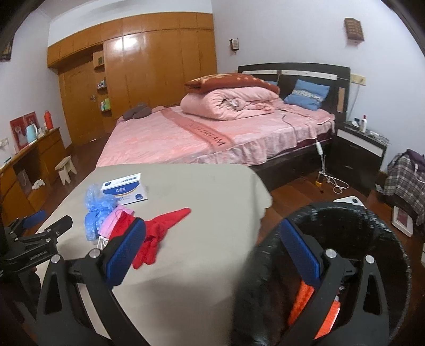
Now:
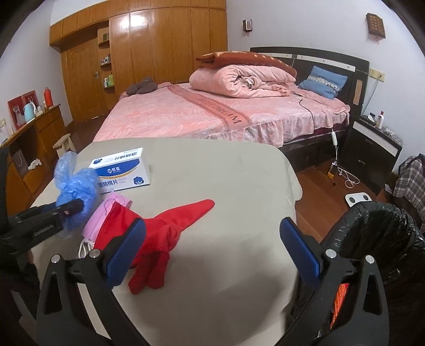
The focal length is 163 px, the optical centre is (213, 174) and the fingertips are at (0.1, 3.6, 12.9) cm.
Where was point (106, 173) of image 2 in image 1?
[115, 192]
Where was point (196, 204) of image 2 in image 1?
[179, 211]
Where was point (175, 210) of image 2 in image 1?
[164, 215]
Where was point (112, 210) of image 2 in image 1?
[121, 216]
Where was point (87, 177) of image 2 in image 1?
[107, 200]
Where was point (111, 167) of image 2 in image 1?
[118, 187]
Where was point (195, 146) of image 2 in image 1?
[181, 170]
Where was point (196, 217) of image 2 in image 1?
[178, 219]
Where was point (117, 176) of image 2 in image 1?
[123, 194]
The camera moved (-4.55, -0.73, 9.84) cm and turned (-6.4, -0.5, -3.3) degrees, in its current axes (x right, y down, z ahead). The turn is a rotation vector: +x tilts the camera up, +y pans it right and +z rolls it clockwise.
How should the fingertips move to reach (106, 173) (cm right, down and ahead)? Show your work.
Match in image 1: (115, 192)
Lens distortion: too large to triangulate
Depth ≈ 22.3 cm
Right of the camera ≈ -17.5 cm
Down from the camera ≈ -0.2 cm
From the fingertips = (right, down, depth) - fingertips = (-17.5, -0.2, 22.3) - (0.1, 3.6, 12.9) = (-17.6, -3.8, 9.4) cm
Would the fingertips close on that exact spot? no
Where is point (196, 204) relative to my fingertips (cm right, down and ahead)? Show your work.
Match in image 1: (179, 211)
Lens distortion: too large to triangulate
Depth ≈ 21.5 cm
Right of the camera = (x - centre x) × depth / focal length = (196 - 213) × 21.5 / 163 = -2.2 cm
Down from the camera = (y - centre y) × depth / focal length = (204 - 174) × 21.5 / 163 = 4.0 cm
From the fingertips = (right, down, depth) - fingertips = (-2.2, 4.0, 21.5) - (0.1, 3.6, 12.9) = (-2.3, 0.4, 8.6) cm
Would the fingertips close on that exact spot? no
